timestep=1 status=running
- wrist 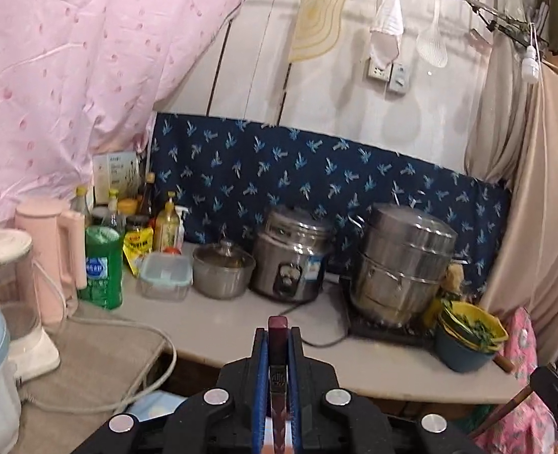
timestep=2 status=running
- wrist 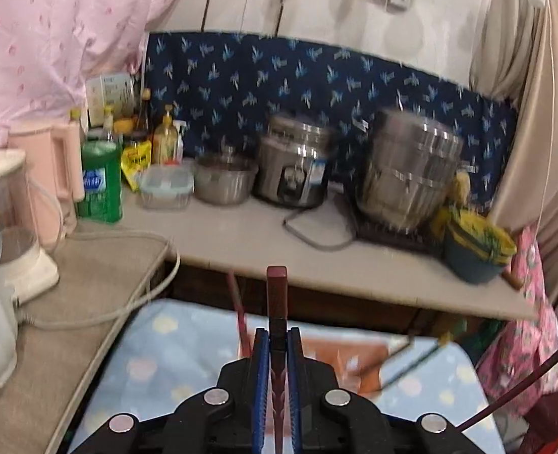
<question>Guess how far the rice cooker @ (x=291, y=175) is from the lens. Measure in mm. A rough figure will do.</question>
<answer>Roughly 855 mm.</answer>
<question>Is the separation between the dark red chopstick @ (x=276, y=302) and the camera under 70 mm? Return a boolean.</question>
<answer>False</answer>
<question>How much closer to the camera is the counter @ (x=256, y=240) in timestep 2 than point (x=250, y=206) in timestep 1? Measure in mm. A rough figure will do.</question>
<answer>411 mm.</answer>
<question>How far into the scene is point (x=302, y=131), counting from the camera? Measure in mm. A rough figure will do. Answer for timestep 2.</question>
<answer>Roughly 822 mm.</answer>
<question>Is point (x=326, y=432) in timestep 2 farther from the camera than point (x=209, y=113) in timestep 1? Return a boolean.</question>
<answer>False</answer>
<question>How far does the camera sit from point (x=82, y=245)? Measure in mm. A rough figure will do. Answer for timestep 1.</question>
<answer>Roughly 510 mm.</answer>
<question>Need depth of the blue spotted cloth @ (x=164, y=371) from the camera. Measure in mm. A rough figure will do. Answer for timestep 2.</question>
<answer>Roughly 410 mm.</answer>
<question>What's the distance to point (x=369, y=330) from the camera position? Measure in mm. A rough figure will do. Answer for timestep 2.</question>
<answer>Roughly 857 mm.</answer>
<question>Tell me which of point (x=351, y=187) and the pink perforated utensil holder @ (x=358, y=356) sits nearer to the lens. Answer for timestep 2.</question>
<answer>The pink perforated utensil holder @ (x=358, y=356).</answer>
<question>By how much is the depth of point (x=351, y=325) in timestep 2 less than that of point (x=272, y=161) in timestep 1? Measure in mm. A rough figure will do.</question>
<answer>253 mm.</answer>
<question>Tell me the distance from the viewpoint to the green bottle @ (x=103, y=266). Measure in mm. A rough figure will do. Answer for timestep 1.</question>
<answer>Roughly 620 mm.</answer>
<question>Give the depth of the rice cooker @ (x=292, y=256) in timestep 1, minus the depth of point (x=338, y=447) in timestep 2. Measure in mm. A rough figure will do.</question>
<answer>814 mm.</answer>
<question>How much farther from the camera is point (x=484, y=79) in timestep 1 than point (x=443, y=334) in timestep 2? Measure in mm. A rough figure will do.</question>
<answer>210 mm.</answer>
